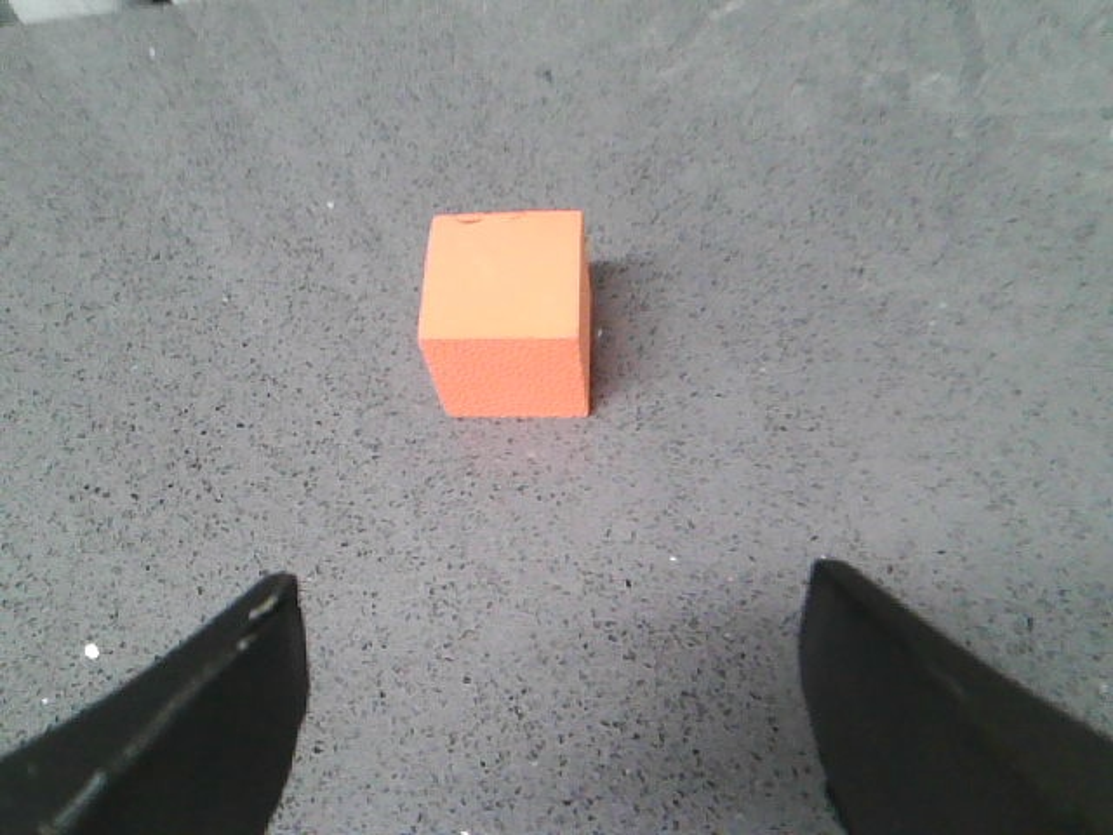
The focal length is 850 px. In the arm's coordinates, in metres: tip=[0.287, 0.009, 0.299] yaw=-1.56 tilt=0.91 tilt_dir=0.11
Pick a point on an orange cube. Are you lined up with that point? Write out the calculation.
Orange cube: at (505, 322)
Going straight down, the gripper lands at: (651, 798)
Offset right in the picture ≈ -0.037 m
Offset up in the picture ≈ 0.151 m
Picture right, in the arm's axes = (cos(yaw), sin(yaw)) = (cos(-1.56), sin(-1.56)) = (0.011, -1.000)
Picture up, in the arm's axes = (-sin(yaw), cos(yaw)) = (1.000, 0.011)
Move = offset right · picture right + offset up · picture up = -0.037 · (0.011, -1.000) + 0.151 · (1.000, 0.011) = (0.151, 0.039) m
New position = tip + move = (0.287, 0.009) + (0.151, 0.039) = (0.438, 0.048) m
Distance to move = √(0.151² + 0.039²) = 0.156 m
Lined up (within 0.02 m)? 0.156 ≥ 0.02, so no
